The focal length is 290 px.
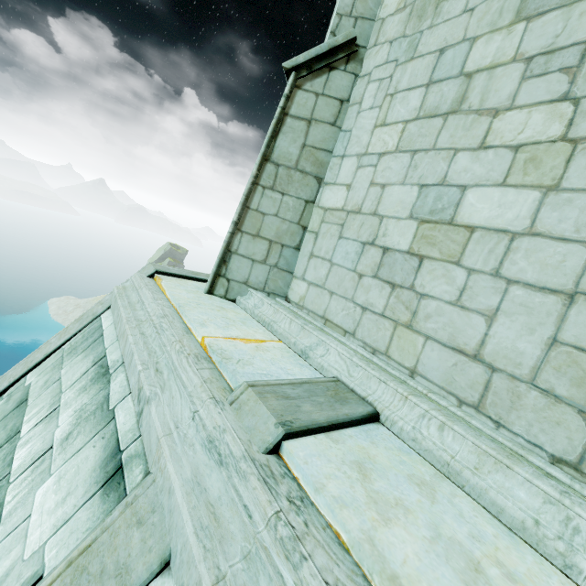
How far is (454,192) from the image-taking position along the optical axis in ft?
8.97

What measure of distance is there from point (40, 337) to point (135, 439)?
89.0 meters

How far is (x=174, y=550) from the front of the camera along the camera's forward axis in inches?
61.6

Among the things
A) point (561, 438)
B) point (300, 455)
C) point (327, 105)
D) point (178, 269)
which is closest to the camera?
point (300, 455)

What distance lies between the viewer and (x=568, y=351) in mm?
1978

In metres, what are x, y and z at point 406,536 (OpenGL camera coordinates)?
(0.54, -1.17, -1.41)

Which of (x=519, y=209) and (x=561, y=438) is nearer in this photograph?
(x=561, y=438)

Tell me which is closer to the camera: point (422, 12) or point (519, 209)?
point (519, 209)

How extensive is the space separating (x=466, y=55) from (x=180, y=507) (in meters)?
4.35

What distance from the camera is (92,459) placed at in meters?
2.41

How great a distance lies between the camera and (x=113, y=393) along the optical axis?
115 inches

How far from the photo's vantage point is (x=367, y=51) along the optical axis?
3930mm

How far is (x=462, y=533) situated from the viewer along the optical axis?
154 centimetres

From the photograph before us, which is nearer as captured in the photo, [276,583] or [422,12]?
[276,583]

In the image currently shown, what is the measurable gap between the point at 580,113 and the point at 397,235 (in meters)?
1.56

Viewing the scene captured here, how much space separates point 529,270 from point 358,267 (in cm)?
163

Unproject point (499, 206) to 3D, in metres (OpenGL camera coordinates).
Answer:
(1.71, 0.72, -2.42)

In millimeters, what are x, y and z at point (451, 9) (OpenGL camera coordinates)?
(1658, 2958, -3059)

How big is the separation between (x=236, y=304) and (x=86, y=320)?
7.77 ft

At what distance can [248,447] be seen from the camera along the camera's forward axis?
5.81ft

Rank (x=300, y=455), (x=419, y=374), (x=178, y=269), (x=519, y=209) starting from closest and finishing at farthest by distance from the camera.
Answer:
(x=300, y=455) < (x=519, y=209) < (x=419, y=374) < (x=178, y=269)

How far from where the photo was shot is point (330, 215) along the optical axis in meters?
3.98

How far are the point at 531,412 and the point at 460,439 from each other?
56cm
